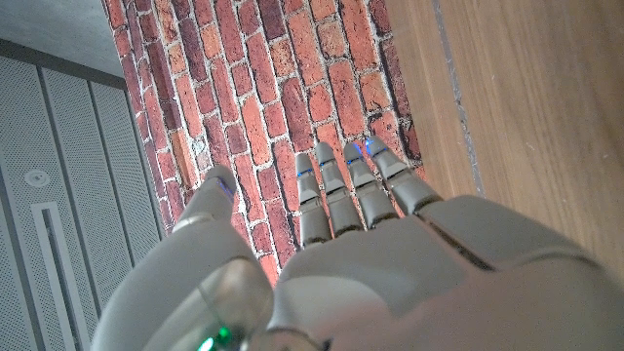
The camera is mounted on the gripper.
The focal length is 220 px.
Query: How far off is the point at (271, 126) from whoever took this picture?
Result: 610 millimeters
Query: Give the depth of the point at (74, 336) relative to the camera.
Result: 961 millimeters
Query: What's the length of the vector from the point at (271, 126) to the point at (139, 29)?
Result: 556 millimeters
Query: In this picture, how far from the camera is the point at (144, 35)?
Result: 712 millimeters
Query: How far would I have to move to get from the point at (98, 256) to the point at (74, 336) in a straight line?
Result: 311 millimeters
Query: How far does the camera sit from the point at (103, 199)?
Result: 1155 millimeters
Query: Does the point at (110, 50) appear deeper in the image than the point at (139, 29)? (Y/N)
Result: Y
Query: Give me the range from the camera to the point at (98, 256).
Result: 1086 millimeters
